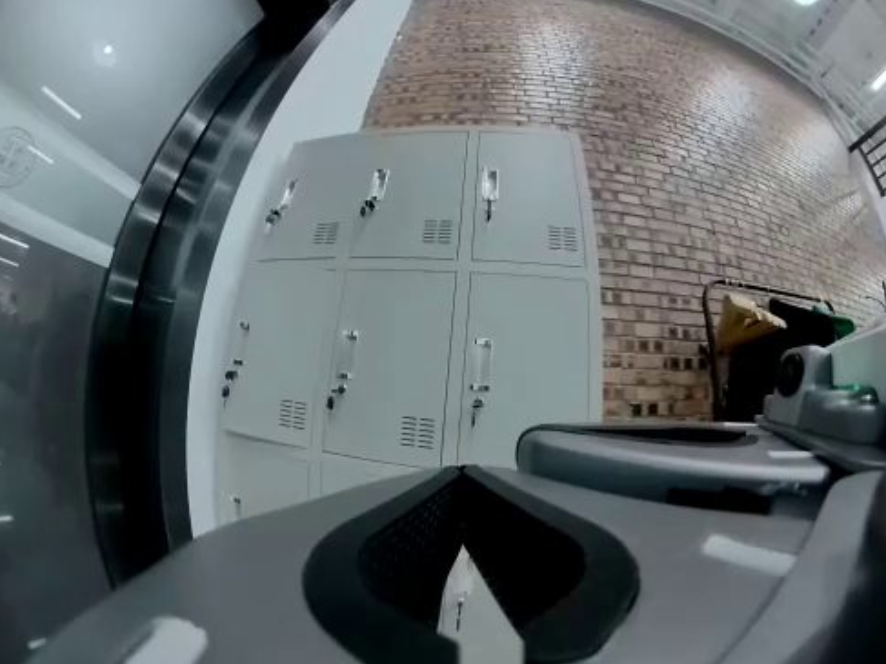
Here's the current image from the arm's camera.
Roughly how long would you say the lockers is?
[1] 112 cm [2] 41 cm [3] 68 cm [4] 25 cm

[2]

